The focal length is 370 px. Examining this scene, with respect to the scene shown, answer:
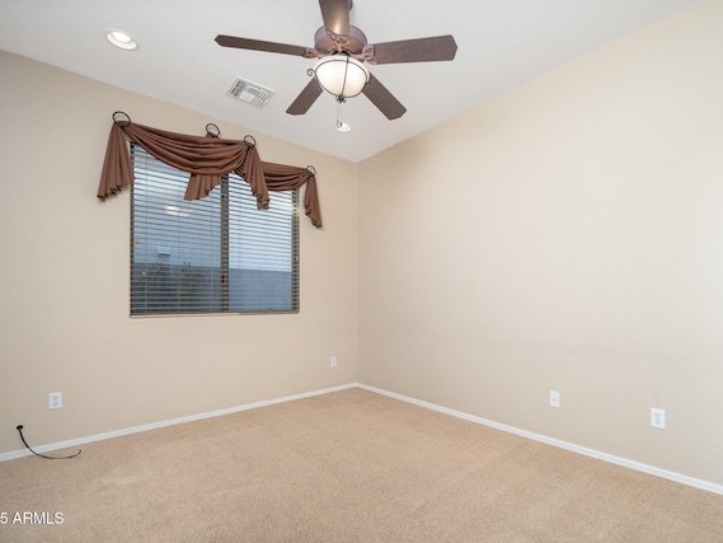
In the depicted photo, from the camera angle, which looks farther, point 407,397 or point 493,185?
point 407,397

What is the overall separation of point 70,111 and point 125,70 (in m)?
0.52

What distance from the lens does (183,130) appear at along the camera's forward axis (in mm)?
3406

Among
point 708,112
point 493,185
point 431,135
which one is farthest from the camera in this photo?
point 431,135

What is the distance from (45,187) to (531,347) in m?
3.81

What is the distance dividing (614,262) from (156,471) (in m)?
3.24

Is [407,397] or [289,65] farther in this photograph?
[407,397]

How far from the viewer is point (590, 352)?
2.50 meters

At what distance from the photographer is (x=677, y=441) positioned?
6.92 ft

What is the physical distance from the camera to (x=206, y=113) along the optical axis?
3.52 meters

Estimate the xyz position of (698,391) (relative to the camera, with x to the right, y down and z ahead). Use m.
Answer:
(1.94, 0.69, 2.05)

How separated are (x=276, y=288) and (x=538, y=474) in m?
2.91

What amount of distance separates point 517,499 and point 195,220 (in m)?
3.30

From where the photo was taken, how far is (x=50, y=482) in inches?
90.1

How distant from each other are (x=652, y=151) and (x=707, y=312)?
3.31 feet

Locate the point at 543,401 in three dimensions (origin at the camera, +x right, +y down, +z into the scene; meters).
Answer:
(1.38, 0.98, 2.75)

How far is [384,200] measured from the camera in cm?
427

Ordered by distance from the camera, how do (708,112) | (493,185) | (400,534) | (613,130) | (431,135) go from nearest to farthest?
(400,534)
(708,112)
(613,130)
(493,185)
(431,135)

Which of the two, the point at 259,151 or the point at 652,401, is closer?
the point at 652,401

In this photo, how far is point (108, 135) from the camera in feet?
10.0

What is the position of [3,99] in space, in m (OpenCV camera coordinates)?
(-2.46, -1.18, 2.69)

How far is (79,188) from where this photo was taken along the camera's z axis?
9.68 ft

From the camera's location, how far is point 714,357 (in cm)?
200
